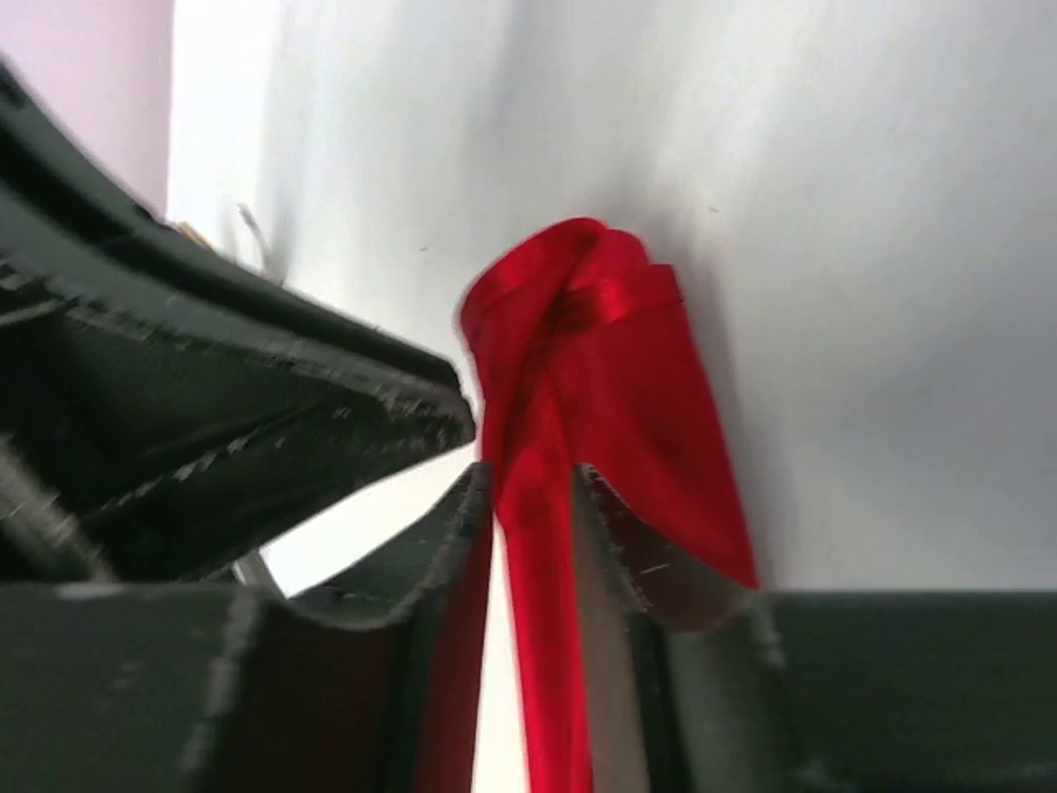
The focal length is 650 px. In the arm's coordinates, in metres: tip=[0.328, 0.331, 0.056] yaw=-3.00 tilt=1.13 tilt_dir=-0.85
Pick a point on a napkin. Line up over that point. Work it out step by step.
Napkin: pixel (618, 379)
Spot straight below the gripper: (646, 459)
Offset right in the picture ~ 0.007 m (measured in the arm's xy plane; from this camera angle, the point appears left of the landing spot)
Offset up in the picture ~ 0.021 m
Picture right, in the arm's axes = (cos(yaw), sin(yaw)) = (cos(-3.00), sin(-3.00)) = (-0.990, -0.141)
Picture up, in the arm's axes = (-sin(yaw), cos(yaw)) = (0.141, -0.990)
Move = offset right * picture right + offset up * picture up = 0.007 * (-0.990, -0.141) + 0.021 * (0.141, -0.990) = (-0.004, -0.022) m
New position = tip + move = (0.328, 0.331) + (-0.004, -0.022) = (0.324, 0.309) m
Length of the move = sqrt((-0.004)**2 + (-0.022)**2) = 0.022 m
Already lined up (within 0.02 m)? 0.022 >= 0.02, so no
